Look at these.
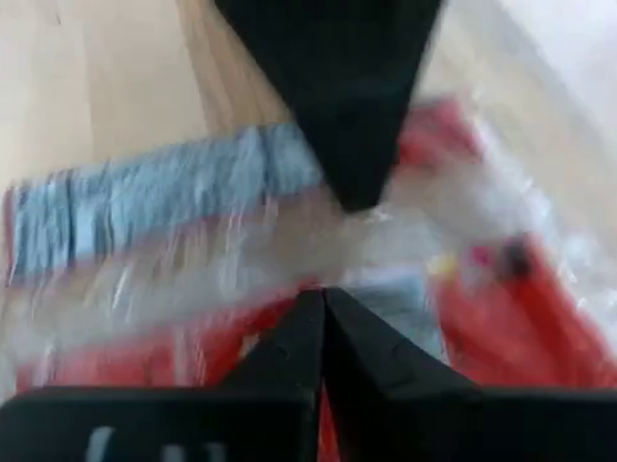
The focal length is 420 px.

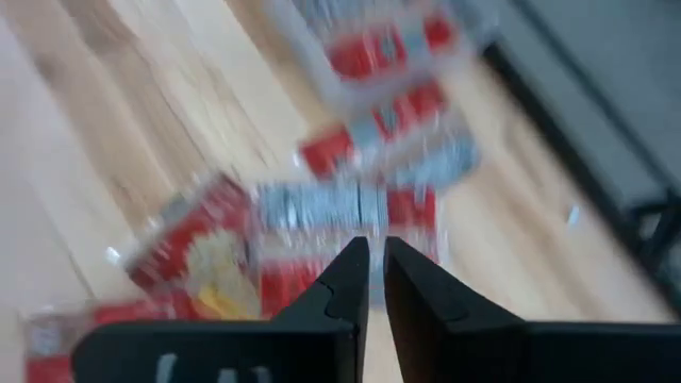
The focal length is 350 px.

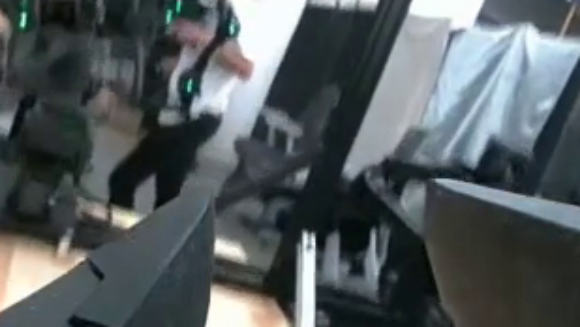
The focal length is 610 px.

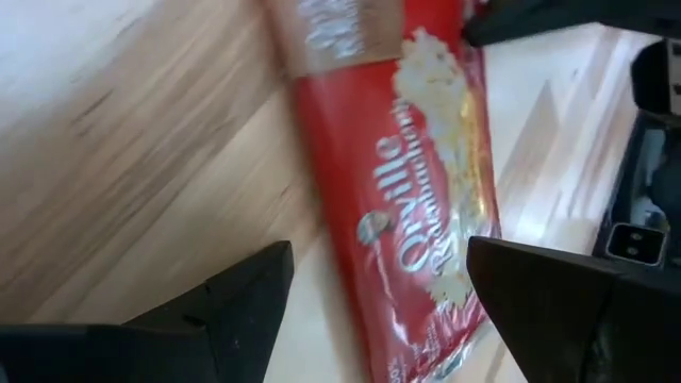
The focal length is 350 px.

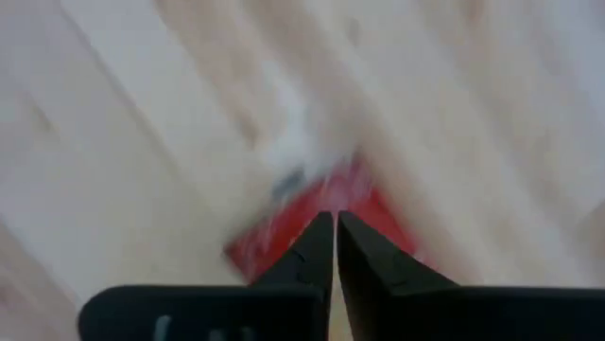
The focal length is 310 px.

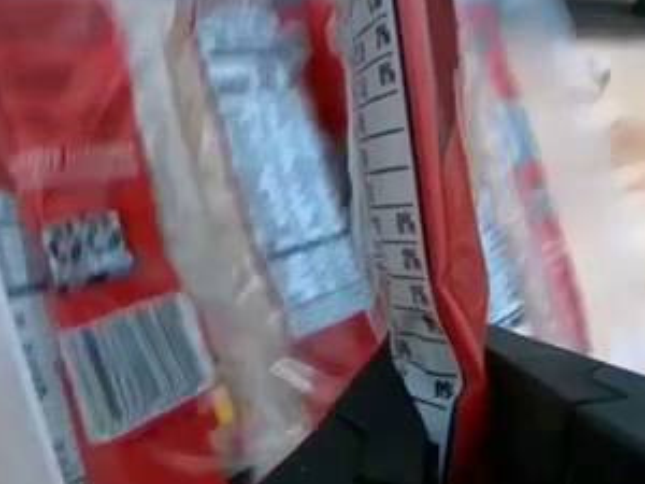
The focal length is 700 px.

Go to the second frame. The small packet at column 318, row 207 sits 0.301 metres from the camera.
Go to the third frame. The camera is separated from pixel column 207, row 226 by 0.098 metres.
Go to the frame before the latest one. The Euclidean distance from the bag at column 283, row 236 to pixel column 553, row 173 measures 0.183 metres.
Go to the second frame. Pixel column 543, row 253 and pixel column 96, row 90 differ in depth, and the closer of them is pixel column 96, row 90.
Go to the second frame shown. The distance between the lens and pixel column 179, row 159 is 0.298 metres.
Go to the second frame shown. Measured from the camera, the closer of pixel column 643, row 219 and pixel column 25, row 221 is pixel column 25, row 221.
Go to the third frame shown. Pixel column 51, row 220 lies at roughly 0.761 metres from the camera.
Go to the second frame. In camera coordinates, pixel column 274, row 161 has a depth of 0.317 metres.
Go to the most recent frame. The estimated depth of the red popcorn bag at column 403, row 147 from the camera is 0.079 metres.
